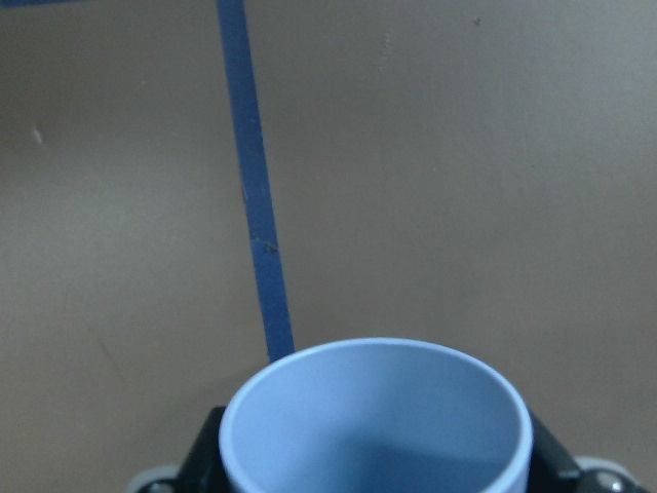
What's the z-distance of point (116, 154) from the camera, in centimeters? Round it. ~17cm
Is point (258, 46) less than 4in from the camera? no
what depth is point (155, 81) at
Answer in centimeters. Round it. ~17cm
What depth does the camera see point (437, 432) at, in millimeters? ~152mm
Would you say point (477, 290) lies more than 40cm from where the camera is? no
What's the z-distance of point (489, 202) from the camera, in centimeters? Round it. ~19cm
